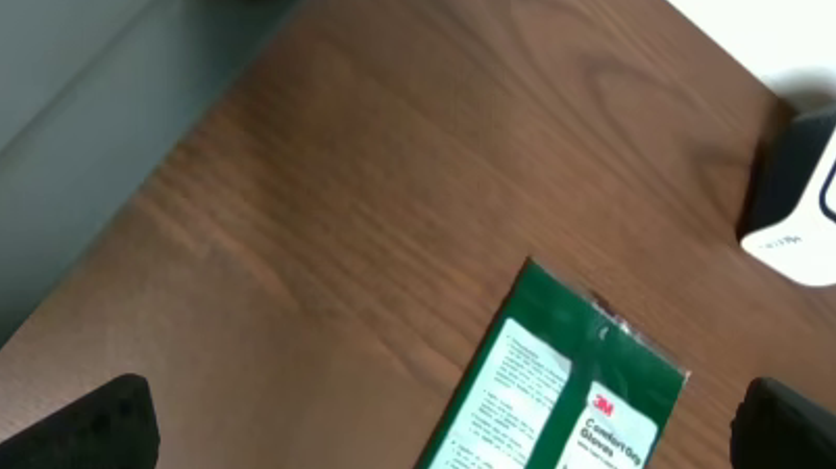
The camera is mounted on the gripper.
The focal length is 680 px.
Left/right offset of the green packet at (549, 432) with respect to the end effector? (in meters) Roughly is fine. 0.06m right, more or less.
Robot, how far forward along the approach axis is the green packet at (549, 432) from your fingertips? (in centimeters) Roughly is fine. Around 23cm to go.
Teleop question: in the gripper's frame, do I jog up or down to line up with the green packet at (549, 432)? Go down.
